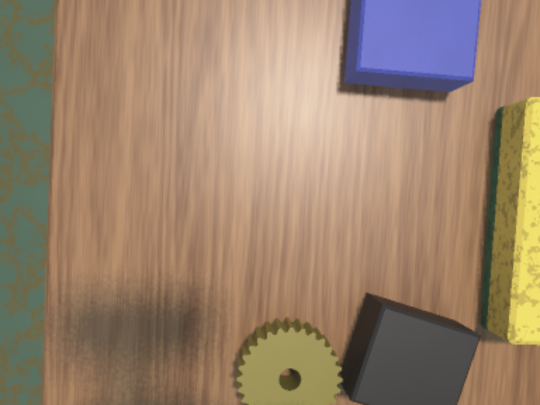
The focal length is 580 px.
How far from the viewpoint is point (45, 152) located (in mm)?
1106

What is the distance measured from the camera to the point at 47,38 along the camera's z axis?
1.104 m

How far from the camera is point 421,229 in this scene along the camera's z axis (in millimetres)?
262

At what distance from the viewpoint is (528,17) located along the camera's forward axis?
263 millimetres

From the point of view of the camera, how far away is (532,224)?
0.234 meters

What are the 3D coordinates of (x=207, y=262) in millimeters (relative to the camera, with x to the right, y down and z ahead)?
(-27, 27, 256)

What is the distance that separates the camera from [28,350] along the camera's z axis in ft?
3.639

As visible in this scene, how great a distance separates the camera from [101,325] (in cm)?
25.4

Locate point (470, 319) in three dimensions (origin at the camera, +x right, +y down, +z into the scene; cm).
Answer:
(9.2, 5.4, 26.4)

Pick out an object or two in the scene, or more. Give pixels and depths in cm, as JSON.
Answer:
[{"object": "gear", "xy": [291, 388], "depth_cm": 24.1}, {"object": "block", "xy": [408, 362], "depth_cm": 23.1}]

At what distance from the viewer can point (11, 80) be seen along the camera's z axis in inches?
43.35
